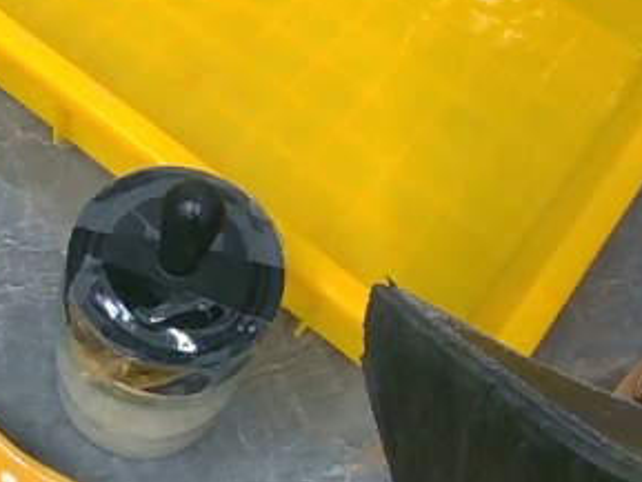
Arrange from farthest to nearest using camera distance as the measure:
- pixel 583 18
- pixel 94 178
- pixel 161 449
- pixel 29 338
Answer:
pixel 583 18 → pixel 94 178 → pixel 29 338 → pixel 161 449

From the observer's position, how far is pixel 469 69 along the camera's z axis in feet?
1.511

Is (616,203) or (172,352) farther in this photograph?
(616,203)

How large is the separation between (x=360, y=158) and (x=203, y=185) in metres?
0.166

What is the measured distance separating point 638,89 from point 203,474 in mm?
252

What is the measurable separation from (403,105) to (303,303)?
0.130 m

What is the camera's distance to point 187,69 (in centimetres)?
42.3

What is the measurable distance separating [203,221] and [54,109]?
14.4cm

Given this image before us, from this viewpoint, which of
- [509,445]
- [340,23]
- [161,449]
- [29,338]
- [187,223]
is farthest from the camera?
[340,23]

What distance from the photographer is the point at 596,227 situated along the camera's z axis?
366 millimetres

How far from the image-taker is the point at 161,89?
0.415 metres

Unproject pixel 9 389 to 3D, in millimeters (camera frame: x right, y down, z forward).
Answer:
(-115, 56, 346)

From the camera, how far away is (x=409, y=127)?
43.8cm

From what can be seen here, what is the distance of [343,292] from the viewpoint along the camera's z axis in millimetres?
329

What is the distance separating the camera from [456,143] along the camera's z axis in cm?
44.2

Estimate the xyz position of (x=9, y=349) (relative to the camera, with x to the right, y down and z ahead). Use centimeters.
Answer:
(-11.7, 4.2, 35.2)

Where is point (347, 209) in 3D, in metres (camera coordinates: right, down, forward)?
(0.010, -0.013, 0.413)

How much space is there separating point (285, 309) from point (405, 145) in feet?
0.315

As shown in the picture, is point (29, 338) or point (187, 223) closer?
point (187, 223)

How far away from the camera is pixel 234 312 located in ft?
0.871

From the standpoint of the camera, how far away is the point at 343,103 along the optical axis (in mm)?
436

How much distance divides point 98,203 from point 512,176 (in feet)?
0.737

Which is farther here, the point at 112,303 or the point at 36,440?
the point at 36,440
